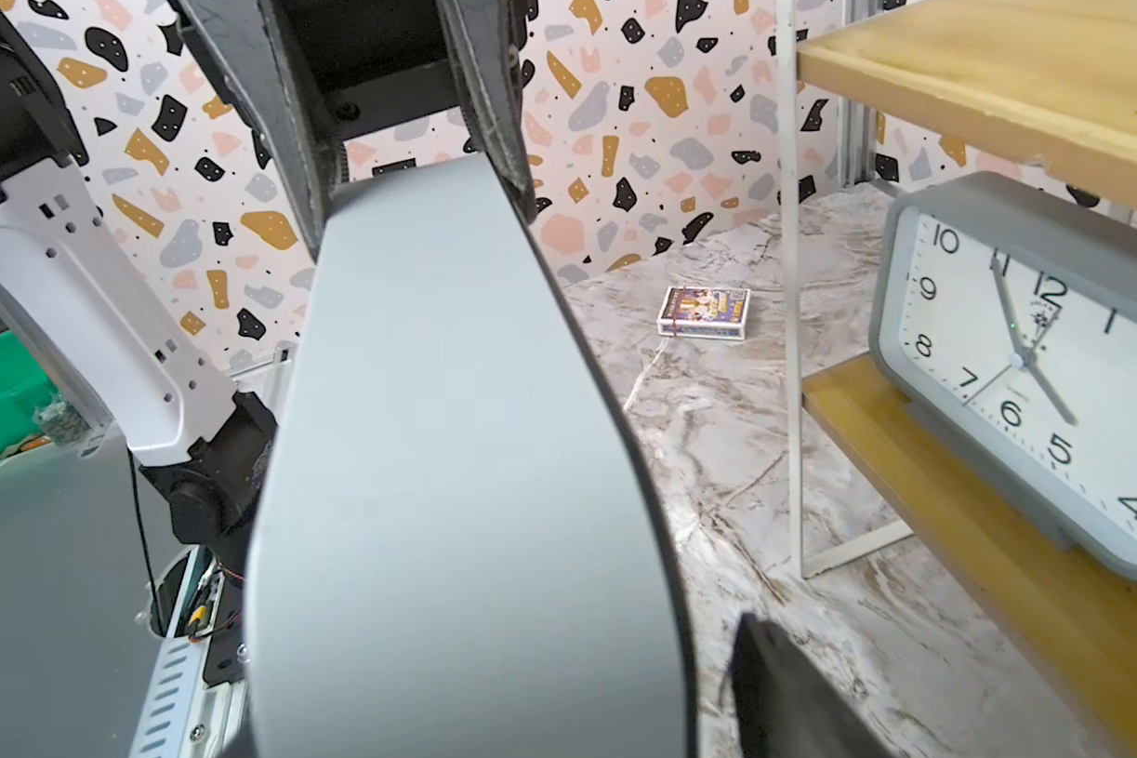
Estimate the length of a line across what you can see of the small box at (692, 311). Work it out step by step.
Real size ≈ 8.9 cm
Endpoints: (661, 309), (747, 315)
Size in the image = √((747 - 661)² + (315 - 309)²) = 86 px
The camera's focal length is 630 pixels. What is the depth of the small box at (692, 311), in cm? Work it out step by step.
Depth = focal length · real size / size in the image = 630 · 8.9 / 86 = 65.2 cm
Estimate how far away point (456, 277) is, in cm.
10.4
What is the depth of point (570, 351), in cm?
8.2
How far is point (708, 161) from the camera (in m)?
0.83
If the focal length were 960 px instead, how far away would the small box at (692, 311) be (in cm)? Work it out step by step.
Depth = focal length · real size / size in the image = 960 · 8.9 / 86 = 99.3 cm
